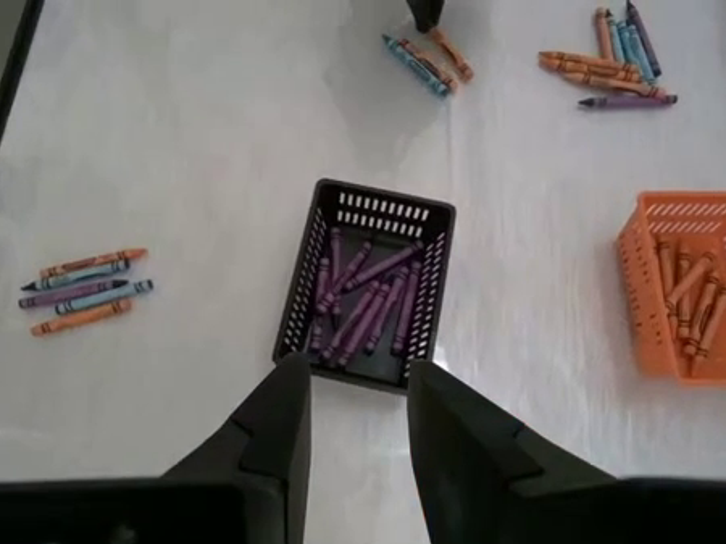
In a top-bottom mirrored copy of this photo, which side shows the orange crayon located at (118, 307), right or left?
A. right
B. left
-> B
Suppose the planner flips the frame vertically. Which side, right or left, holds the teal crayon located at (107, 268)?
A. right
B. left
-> B
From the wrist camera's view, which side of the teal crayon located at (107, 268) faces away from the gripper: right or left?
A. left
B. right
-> A
